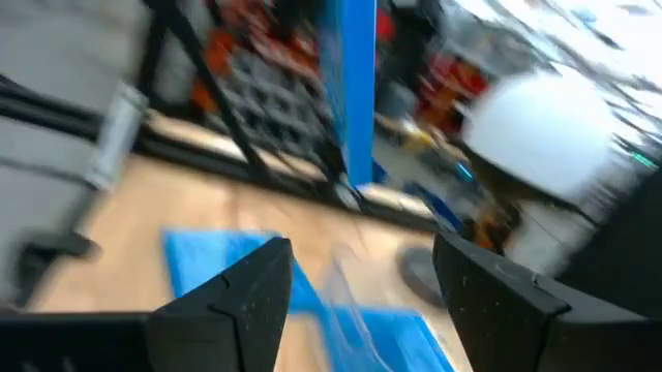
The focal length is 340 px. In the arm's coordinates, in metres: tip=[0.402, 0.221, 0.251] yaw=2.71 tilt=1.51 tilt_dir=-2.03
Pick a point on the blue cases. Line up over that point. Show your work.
Blue cases: at (222, 258)
Where the gripper would land: below the image
Gap right in the image ≈ -0.062 m
Gap up in the image ≈ 0.251 m
Image right, in the arm's axes = (cos(yaw), sin(yaw)) = (cos(2.71), sin(2.71)) = (-0.908, 0.418)
Image up, in the arm's axes = (-sin(yaw), cos(yaw)) = (-0.418, -0.908)
Move = gap right · image right + gap up · image up = -0.062 · (-0.908, 0.418) + 0.251 · (-0.418, -0.908) = (-0.049, -0.254) m
Target = tip + move = (0.402, 0.221) + (-0.049, -0.254) = (0.353, -0.033) m
Length of the move = √((-0.049)² + (-0.254)²) = 0.259 m
Already lined up (within 0.02 m)? 0.259 ≥ 0.02, so no
